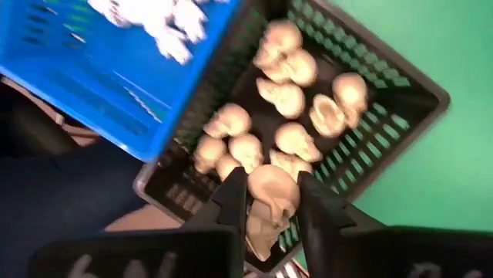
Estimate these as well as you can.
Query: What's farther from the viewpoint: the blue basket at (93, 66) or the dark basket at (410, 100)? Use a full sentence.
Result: For the blue basket at (93, 66) versus the dark basket at (410, 100), the deeper object is the blue basket.
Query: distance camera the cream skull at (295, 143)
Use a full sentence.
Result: The cream skull at (295, 143) has a depth from the camera of 16.6 cm.
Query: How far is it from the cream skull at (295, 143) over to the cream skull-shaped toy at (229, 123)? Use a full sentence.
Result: The straight-line distance between the cream skull at (295, 143) and the cream skull-shaped toy at (229, 123) is 4.7 cm.
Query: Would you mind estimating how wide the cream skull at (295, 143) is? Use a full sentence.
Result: In reality, the cream skull at (295, 143) is 1.9 cm wide.
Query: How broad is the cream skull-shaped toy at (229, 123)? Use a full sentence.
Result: The cream skull-shaped toy at (229, 123) has a width of 2.9 cm.
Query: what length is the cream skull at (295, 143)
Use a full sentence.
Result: Measured along its longest side, the cream skull at (295, 143) is about 3.2 cm.
